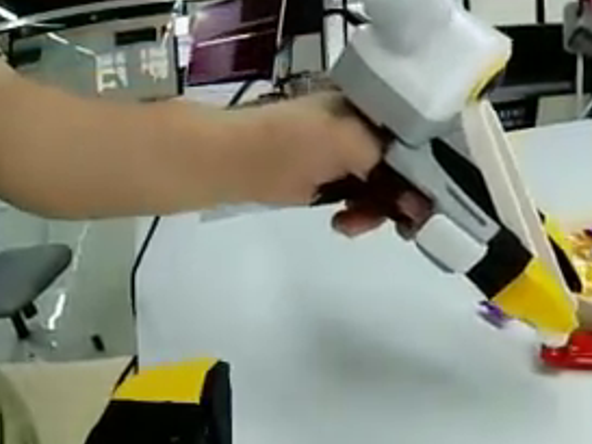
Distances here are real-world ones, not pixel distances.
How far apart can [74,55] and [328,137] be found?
5.283 m

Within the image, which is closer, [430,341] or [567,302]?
[567,302]

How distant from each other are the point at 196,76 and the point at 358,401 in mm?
1057

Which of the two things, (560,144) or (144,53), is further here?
(144,53)

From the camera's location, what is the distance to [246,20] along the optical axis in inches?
39.39

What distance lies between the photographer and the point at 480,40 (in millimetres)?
186

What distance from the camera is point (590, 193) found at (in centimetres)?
50.6

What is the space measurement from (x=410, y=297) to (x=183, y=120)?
22.3 centimetres

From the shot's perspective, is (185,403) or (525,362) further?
(525,362)

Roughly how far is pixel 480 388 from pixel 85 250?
2772mm

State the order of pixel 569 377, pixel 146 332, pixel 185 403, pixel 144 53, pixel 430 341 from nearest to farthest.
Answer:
pixel 185 403 < pixel 569 377 < pixel 430 341 < pixel 146 332 < pixel 144 53

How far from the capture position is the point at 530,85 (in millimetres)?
2365

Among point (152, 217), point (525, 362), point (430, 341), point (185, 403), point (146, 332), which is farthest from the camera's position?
point (152, 217)

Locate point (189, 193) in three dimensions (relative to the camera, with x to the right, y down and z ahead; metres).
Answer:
(-0.062, -0.014, 0.258)

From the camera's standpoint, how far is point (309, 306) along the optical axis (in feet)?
1.219

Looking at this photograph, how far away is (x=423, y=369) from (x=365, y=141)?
0.485 feet

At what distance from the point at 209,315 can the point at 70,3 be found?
18.673ft

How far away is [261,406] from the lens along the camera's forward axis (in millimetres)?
264

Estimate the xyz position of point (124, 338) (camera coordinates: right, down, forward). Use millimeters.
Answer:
(-749, 492, 1807)

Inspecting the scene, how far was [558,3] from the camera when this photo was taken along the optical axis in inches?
116.98

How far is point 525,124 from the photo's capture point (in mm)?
2395

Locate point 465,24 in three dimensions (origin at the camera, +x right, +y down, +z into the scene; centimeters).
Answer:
(7.4, -9.1, 18.5)

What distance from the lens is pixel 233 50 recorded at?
1.035 metres
